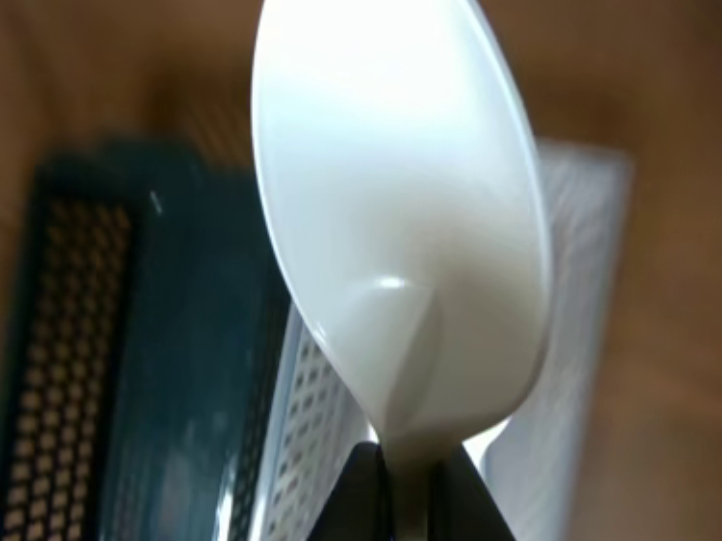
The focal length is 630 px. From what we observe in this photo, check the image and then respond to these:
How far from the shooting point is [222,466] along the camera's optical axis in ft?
1.191

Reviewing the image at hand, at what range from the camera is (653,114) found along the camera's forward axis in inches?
11.98

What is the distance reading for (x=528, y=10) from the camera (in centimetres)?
31.9

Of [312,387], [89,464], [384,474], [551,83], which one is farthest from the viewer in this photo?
[89,464]

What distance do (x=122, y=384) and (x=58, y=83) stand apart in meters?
0.188

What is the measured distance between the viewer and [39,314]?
1.004 ft

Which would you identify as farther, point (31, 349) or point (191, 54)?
point (191, 54)

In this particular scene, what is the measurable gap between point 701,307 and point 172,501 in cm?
30.7

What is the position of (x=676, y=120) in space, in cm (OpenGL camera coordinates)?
(15.8, 7.5, -30.2)

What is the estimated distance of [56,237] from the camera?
12.07 inches

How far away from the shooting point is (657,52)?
11.94 inches

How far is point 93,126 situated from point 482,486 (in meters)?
0.373

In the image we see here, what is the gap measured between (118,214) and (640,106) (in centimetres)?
27.8

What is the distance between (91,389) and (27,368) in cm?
4.5

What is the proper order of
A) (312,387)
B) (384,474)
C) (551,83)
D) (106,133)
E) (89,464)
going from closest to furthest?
(384,474), (312,387), (551,83), (89,464), (106,133)

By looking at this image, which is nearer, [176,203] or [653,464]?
[653,464]

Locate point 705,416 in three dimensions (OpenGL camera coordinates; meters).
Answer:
(0.172, -0.073, -0.301)

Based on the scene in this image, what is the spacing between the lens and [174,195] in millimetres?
361

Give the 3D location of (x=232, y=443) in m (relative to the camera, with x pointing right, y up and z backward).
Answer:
(-0.072, -0.098, -0.361)

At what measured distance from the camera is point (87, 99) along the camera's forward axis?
386mm

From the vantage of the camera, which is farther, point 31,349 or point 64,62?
point 64,62

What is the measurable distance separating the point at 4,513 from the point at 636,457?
1.020 feet

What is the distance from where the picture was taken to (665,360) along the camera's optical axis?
0.306m
